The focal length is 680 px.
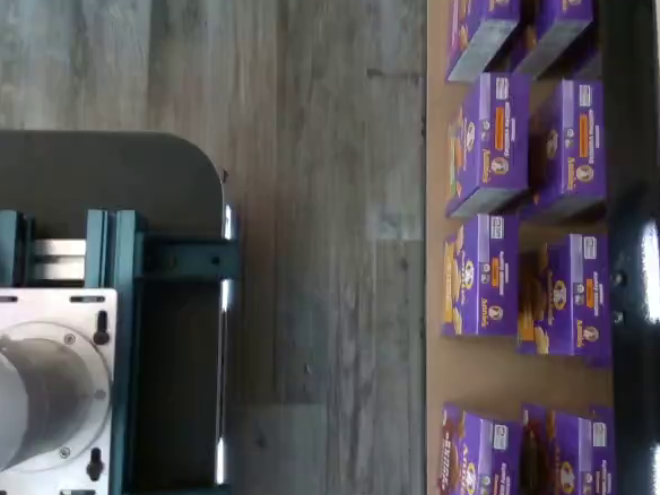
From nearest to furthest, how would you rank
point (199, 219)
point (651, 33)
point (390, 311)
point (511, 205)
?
point (651, 33), point (199, 219), point (511, 205), point (390, 311)

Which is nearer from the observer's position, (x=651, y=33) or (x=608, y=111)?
(x=651, y=33)

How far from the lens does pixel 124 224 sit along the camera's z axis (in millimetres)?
633

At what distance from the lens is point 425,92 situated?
1.024m

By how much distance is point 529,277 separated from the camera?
89.8cm

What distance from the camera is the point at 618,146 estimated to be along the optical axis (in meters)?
0.368

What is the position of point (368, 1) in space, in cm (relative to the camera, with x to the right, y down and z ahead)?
(6.3, -39.4, 110.0)

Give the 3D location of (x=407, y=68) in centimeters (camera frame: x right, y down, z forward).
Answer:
(12.3, -28.4, 108.5)

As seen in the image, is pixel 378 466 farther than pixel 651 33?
Yes

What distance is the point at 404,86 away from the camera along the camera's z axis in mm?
1080

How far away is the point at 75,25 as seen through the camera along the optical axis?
1.079m

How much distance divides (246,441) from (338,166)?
43.3cm

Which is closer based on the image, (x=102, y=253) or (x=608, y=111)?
(x=608, y=111)

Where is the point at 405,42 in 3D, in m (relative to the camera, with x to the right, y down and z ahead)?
(0.120, -0.327, 1.092)

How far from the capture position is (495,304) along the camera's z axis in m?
0.764

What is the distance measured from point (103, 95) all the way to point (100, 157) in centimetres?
41.1

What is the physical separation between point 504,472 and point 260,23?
756 millimetres

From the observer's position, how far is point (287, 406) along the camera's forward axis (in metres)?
1.000

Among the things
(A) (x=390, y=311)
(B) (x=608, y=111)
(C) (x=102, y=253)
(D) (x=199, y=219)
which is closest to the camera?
(B) (x=608, y=111)

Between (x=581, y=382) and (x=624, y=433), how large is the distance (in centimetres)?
63.5

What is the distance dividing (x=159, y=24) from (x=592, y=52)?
64.7 cm

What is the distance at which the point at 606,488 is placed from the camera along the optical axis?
722 mm
